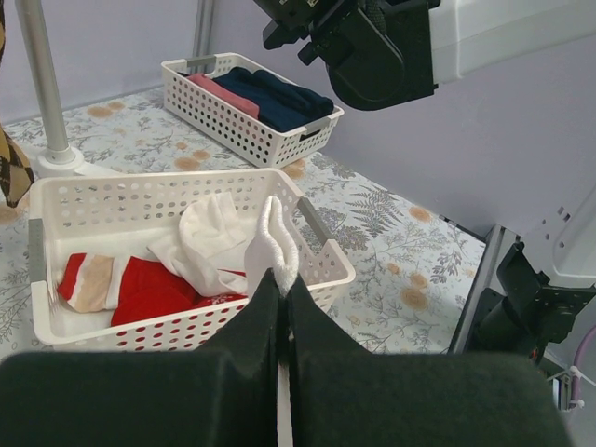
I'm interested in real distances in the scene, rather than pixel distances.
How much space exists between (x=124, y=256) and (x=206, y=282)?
107mm

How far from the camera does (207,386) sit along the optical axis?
0.033 metres

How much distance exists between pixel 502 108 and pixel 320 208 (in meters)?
0.355

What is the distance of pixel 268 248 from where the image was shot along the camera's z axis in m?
0.146

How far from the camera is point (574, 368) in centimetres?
50.6

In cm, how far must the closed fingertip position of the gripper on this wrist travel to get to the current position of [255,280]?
1.4

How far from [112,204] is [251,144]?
27.6cm

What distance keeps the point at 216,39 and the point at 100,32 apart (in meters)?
0.278

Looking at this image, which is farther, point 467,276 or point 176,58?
point 176,58

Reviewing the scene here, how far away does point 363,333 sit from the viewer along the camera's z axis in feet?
1.571

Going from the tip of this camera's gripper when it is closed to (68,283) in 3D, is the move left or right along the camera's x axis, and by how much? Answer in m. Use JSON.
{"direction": "left", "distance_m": 0.230}

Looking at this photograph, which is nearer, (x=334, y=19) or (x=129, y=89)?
(x=334, y=19)

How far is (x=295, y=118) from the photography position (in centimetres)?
75.2

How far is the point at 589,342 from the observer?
568 millimetres

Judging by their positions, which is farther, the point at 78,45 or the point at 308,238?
the point at 78,45

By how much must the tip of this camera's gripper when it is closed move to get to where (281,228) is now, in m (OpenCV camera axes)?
(-0.002, -0.018, 0.004)

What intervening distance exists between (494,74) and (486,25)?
490 millimetres

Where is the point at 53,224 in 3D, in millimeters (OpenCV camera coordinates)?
(-276, 2, 443)

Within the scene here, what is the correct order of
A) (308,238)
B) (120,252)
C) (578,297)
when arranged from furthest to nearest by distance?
(308,238), (120,252), (578,297)

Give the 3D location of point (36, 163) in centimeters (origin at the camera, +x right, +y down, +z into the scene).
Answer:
(-34.8, -8.0, 52.4)

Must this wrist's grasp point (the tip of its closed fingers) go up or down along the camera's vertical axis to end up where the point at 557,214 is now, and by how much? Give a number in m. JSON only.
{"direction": "up", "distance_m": 0.029}

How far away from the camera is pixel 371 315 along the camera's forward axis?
505 millimetres

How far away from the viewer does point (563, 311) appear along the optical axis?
1.337ft

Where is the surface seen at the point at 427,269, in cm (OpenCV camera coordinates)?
(19.6, 7.0, 60.6)

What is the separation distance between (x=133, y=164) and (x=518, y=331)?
57.1 centimetres

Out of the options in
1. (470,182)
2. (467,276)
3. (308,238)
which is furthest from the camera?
(470,182)

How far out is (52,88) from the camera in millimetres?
467
